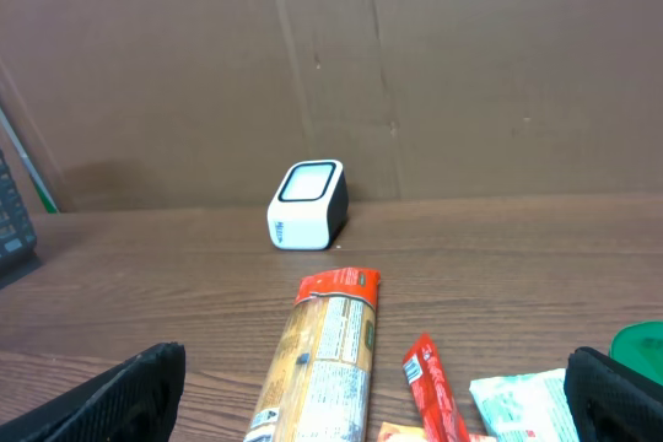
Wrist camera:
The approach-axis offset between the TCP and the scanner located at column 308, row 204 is 41.8 cm.
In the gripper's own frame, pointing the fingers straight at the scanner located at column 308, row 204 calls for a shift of 9.4 cm left and 13.1 cm down.
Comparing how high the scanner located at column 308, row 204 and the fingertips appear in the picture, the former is higher.
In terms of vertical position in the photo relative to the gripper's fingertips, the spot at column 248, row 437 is further down.
